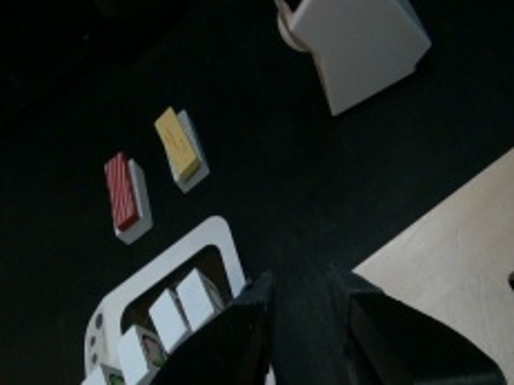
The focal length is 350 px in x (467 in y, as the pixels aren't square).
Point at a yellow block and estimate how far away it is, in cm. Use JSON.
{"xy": [183, 156], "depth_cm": 39.1}
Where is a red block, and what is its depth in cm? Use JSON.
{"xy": [123, 201], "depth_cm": 40.1}
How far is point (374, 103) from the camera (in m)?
0.372
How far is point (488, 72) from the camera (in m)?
0.341
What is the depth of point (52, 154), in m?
0.548
